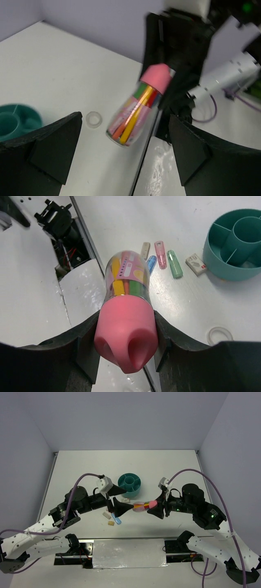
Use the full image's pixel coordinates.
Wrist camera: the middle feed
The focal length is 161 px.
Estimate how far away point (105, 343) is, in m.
0.10
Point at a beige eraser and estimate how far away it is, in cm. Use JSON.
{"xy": [145, 250], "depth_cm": 47.5}
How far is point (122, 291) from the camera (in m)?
0.12
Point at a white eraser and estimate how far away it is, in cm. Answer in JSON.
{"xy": [195, 264], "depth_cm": 42.0}
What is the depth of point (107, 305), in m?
0.11
